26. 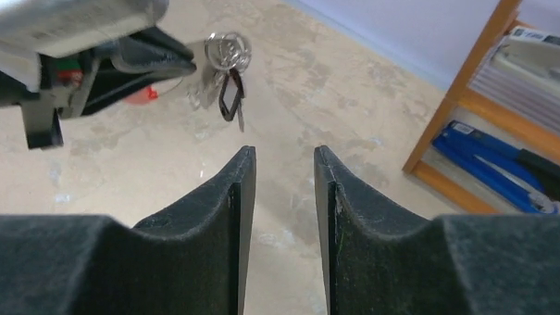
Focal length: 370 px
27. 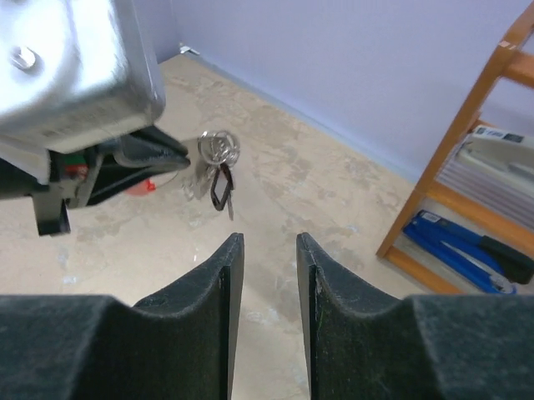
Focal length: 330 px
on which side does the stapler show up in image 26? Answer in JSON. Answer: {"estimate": "right"}
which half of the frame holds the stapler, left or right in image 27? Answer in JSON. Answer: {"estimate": "right"}
